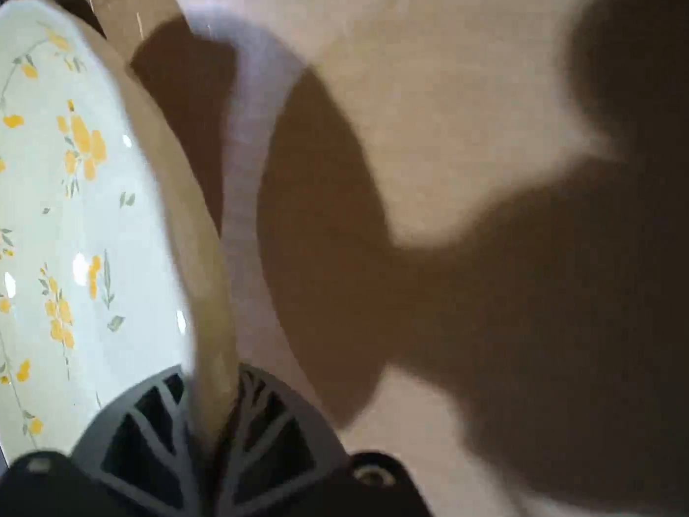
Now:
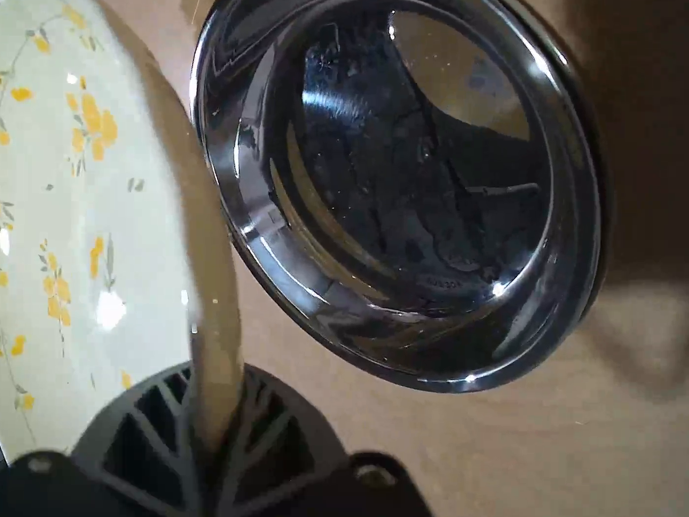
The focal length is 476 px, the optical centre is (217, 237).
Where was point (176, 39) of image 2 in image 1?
out of view
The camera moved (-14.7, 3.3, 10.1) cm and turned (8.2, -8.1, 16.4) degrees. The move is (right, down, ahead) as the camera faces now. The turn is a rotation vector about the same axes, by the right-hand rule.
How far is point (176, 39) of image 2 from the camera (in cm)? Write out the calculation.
Match in image 1: out of view, so can't triangulate
Depth by eye ≈ 32.1 cm
